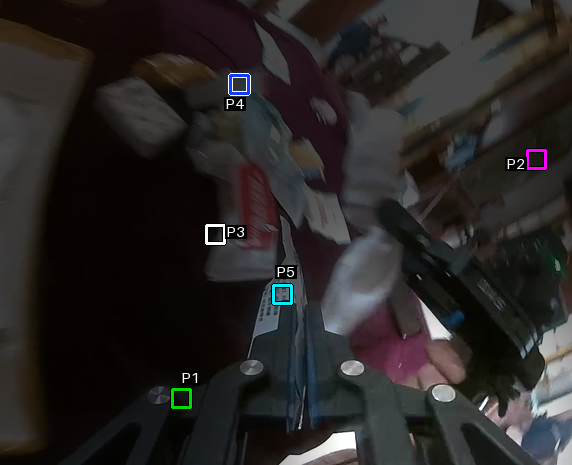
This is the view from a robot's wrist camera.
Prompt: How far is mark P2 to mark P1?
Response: 4.479 metres

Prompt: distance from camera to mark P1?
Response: 0.071 metres

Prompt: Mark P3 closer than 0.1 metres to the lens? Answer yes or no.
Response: no

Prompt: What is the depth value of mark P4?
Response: 0.287 metres

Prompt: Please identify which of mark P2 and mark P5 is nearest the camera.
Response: mark P5

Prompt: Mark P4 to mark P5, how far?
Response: 0.253 metres

